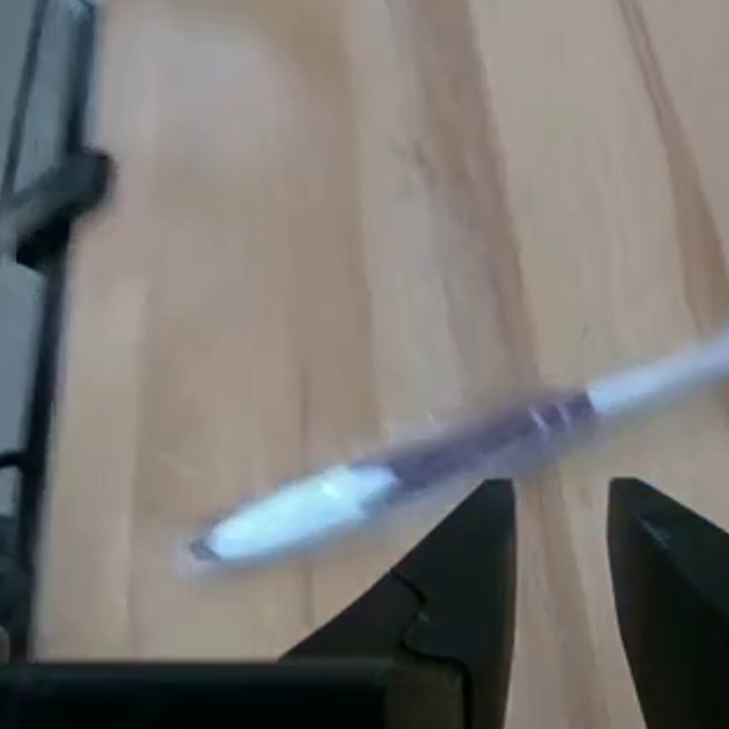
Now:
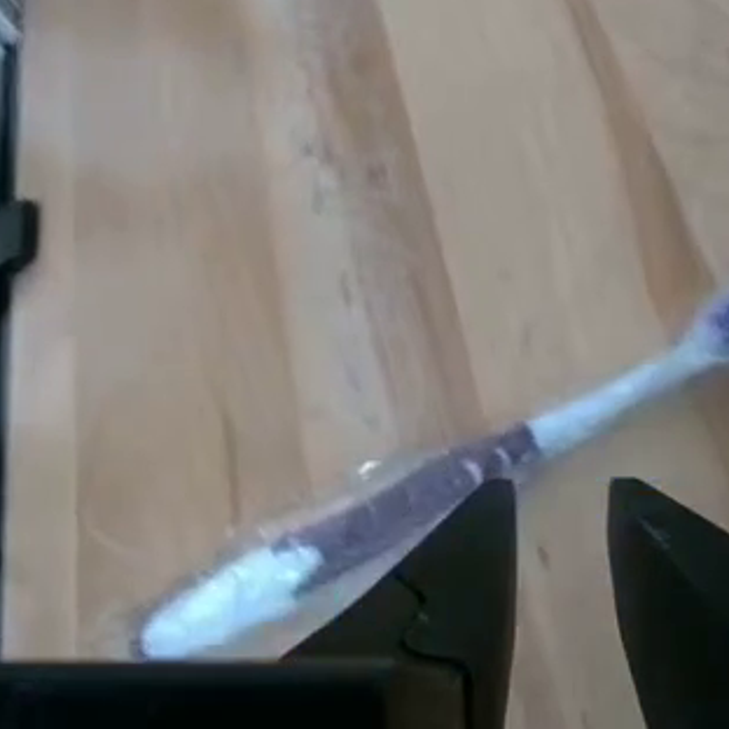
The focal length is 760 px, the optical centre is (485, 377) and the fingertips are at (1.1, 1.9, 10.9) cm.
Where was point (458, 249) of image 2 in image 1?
[532, 250]
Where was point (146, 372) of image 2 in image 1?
[221, 318]
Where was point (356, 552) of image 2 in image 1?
[427, 476]
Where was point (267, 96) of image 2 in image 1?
[363, 100]
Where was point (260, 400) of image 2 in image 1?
[337, 352]
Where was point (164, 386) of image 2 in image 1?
[240, 332]
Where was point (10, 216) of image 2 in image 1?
[82, 162]
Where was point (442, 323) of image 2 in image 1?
[513, 307]
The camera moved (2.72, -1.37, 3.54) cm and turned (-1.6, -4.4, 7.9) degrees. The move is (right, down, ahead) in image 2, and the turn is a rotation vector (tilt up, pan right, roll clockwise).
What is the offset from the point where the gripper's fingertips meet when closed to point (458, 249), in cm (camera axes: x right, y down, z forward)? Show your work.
In image 1: (532, 250)
Lens distortion: small
Corrected for the turn = (532, 250) rotated by (1.6, 4.4, -7.9) degrees = (572, 218)
Shift in x = 572 - 458 = 114 px
Pixels from centre = 572 - 485 = 87 px
Depth = (focal length * move right - pixels from centre * move ahead) / shift = (760 * 2.72 - 87 * 3.54) / 114 = (2067.2 - 307.98) / 114 = 1759.22 / 114 = 15.4 cm
Right of the camera = (x - centre x) * depth / focal length = (458 - 485) * 15.4 / 760 = -0.5 cm
Down from the camera = (y - centre y) * depth / focal length = (249 - 377) * 15.4 / 760 = -2.6 cm
From the fingertips = (right, down, depth) - fingertips = (-0.5, -2.6, 15.4) - (1.1, 1.9, 10.9) = (-1.6, -4.5, 4.5) cm
Between the fingers? no
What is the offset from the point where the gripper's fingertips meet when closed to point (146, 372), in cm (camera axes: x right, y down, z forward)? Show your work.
In image 1: (221, 318)
Lens distortion: small
Corrected for the turn = (221, 318) rotated by (1.6, 4.4, -7.9) degrees = (277, 330)
Shift in x = 277 - 146 = 131 px
Pixels from centre = 277 - 485 = -208 px
Depth = (focal length * move right - pixels from centre * move ahead) / shift = (760 * 2.72 - (-208) * 3.54) / 131 = (2067.2 - (-736.32)) / 131 = 2803.52 / 131 = 21.4 cm
Right of the camera = (x - centre x) * depth / focal length = (146 - 485) * 21.4 / 760 = -9.5 cm
Down from the camera = (y - centre y) * depth / focal length = (372 - 377) * 21.4 / 760 = -0.1 cm
From the fingertips = (right, down, depth) - fingertips = (-9.5, -0.1, 21.4) - (1.1, 1.9, 10.9) = (-10.6, -2.0, 10.5) cm
Between the fingers? no
